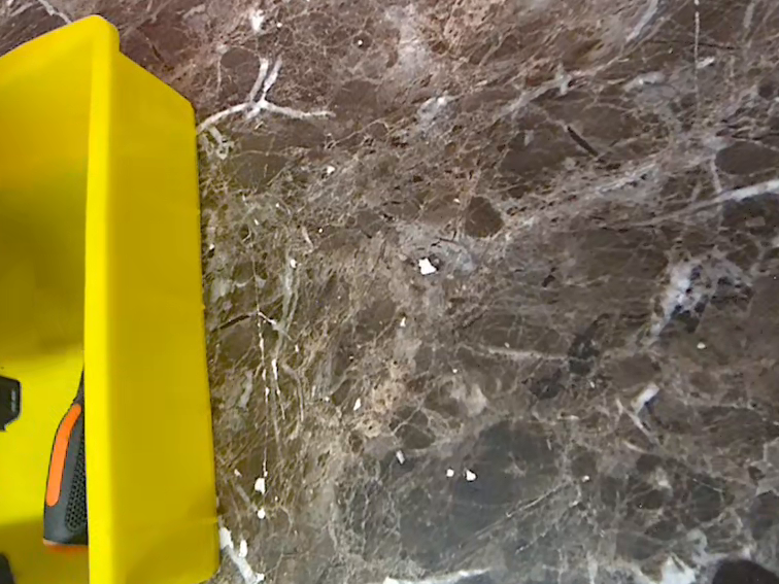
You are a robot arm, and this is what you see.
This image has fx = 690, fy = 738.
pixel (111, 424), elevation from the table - 7.0 cm
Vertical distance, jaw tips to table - 17.7 cm
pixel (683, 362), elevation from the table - 0.0 cm
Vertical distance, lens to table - 27.1 cm
